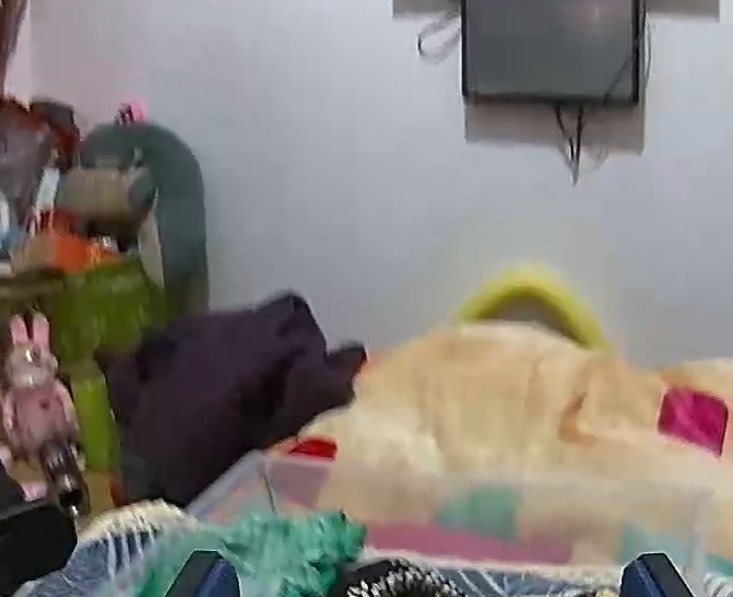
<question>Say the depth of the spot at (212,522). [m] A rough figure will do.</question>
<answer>About 0.35 m from the camera.</answer>
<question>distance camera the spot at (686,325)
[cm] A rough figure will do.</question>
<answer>Depth: 147 cm.</answer>
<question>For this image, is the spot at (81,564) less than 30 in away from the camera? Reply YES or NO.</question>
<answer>YES.</answer>
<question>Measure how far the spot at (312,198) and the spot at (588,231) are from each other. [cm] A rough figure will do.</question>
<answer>About 71 cm apart.</answer>
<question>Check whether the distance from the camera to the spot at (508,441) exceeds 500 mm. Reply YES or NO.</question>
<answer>YES.</answer>
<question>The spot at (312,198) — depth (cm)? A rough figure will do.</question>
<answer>Roughly 178 cm from the viewpoint.</answer>
